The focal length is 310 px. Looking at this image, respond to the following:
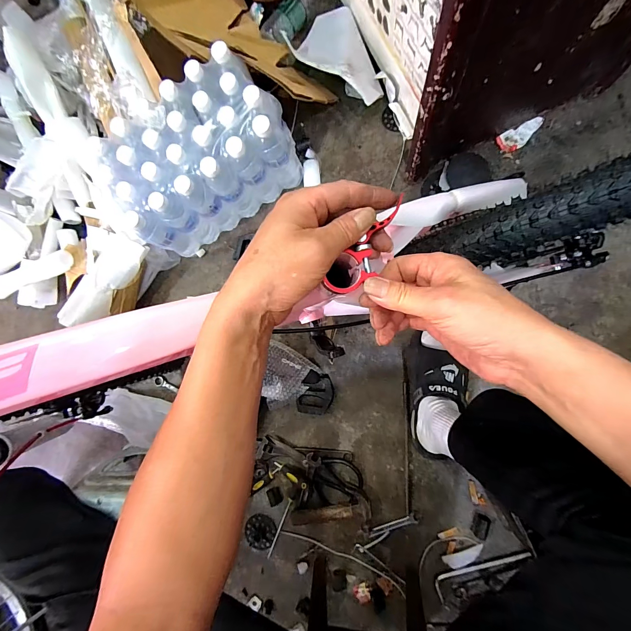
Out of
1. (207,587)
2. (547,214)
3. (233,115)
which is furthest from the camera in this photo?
(233,115)

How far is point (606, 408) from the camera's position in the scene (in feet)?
0.622

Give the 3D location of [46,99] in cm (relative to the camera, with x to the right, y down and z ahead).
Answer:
(-63.3, -50.7, 73.6)

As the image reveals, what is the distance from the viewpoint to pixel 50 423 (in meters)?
0.505

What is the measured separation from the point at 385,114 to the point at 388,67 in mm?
91

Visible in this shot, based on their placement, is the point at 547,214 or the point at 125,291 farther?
the point at 125,291

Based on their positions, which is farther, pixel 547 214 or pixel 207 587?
pixel 547 214

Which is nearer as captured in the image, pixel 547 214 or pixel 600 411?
pixel 600 411

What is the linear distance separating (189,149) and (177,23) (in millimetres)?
515

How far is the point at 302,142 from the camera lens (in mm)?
784

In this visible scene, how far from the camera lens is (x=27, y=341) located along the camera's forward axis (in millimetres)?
232

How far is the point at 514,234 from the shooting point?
293mm

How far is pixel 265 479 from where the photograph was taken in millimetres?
719

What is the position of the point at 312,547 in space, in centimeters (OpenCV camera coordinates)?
(-0.8, 51.8, 69.8)

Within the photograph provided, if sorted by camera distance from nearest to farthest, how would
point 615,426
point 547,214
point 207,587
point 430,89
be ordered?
1. point 615,426
2. point 207,587
3. point 547,214
4. point 430,89

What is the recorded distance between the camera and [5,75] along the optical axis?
799 millimetres

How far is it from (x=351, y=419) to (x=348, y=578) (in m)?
0.339

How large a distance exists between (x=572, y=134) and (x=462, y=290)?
0.756 m

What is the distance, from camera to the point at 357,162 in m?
0.767

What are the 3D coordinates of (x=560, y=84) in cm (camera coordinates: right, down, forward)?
(48.2, -45.4, 61.6)

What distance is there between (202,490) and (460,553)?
0.684 meters

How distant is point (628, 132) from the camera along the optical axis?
2.182 feet

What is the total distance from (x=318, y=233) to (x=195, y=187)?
50.3 centimetres
